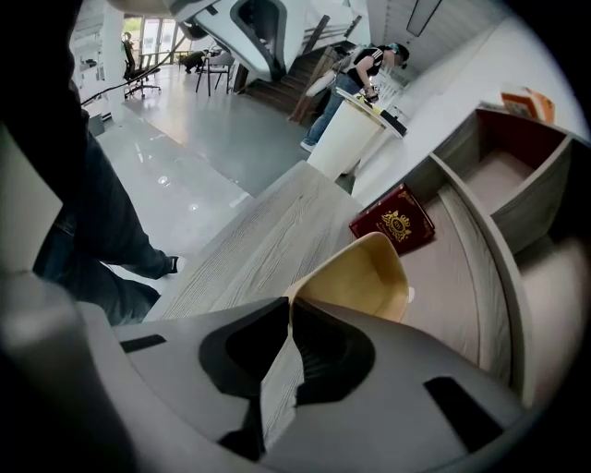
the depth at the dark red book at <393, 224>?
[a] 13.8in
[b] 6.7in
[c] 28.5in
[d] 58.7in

a

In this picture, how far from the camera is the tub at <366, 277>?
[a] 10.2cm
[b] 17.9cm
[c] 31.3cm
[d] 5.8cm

b

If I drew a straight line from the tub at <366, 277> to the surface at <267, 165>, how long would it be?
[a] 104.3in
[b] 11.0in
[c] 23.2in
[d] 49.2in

d

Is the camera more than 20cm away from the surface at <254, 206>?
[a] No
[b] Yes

b

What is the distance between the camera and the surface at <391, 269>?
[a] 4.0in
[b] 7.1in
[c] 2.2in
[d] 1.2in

b

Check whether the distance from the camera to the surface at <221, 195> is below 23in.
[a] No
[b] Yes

a

